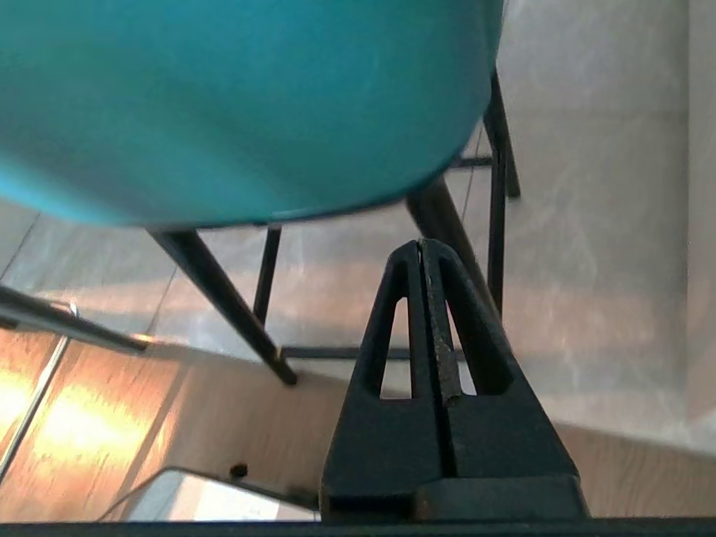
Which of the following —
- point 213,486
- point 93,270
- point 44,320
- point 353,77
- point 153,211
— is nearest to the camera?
point 353,77

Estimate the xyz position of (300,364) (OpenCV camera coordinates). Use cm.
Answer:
(-10.5, 17.8, 89.7)

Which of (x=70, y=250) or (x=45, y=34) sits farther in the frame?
(x=70, y=250)

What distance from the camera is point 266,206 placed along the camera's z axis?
0.307 metres

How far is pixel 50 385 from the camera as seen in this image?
3.452 ft

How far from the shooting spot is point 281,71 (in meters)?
0.192

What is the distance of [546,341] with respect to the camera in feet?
2.551

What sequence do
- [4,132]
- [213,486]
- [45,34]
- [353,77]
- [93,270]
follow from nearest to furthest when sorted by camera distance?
[45,34], [353,77], [4,132], [213,486], [93,270]

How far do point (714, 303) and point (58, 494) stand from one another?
3.699ft

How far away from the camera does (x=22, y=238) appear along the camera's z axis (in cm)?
129.0

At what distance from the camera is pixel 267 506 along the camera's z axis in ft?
1.797

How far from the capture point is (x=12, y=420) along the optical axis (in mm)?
1040

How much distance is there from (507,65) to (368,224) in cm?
50.0

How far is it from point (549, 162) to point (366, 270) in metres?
0.421

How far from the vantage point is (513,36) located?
3.654 ft

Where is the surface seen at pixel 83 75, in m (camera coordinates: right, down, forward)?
(-0.106, -0.075, 0.190)

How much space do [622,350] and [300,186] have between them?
66.2cm

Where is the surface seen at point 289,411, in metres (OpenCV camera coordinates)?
(-0.121, 0.255, 0.862)

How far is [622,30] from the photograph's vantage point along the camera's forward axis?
1.024 m

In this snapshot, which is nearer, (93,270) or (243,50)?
(243,50)

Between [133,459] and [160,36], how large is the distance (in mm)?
936

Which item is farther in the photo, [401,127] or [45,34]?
[401,127]

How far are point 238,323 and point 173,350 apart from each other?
397mm
